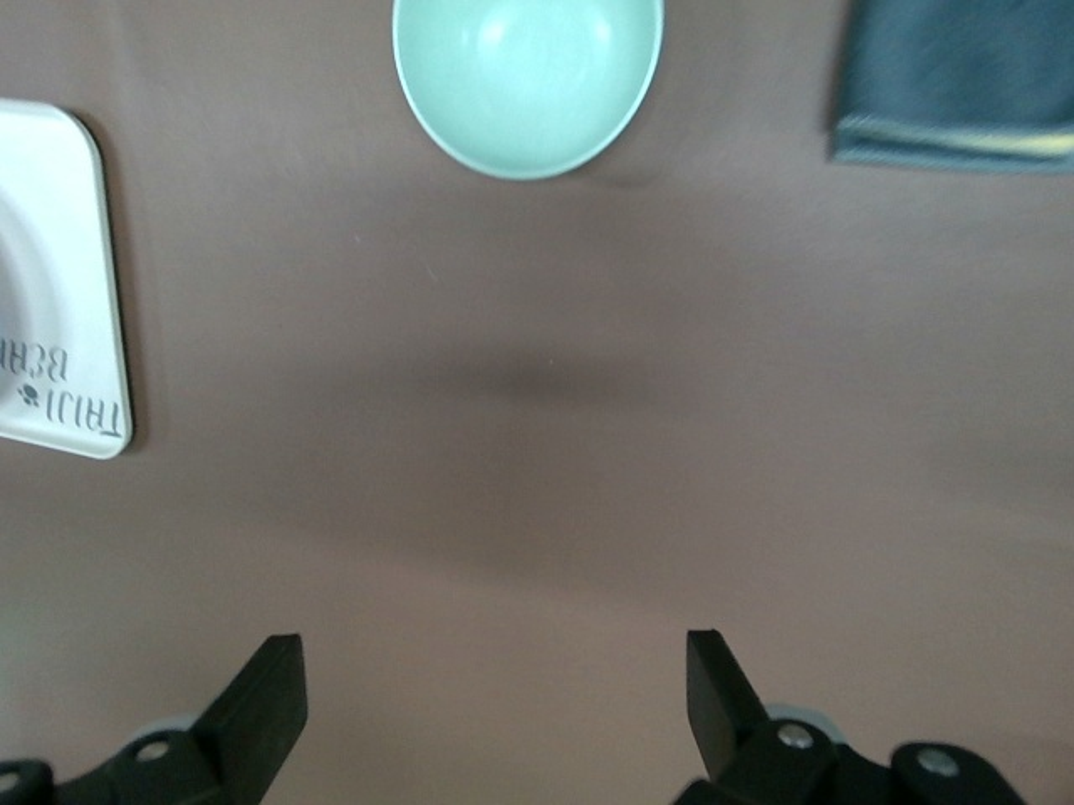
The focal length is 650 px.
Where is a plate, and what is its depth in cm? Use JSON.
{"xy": [64, 401], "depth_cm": 53.0}
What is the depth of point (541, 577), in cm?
46.8
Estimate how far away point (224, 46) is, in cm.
40.9
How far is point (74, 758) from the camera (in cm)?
68.8
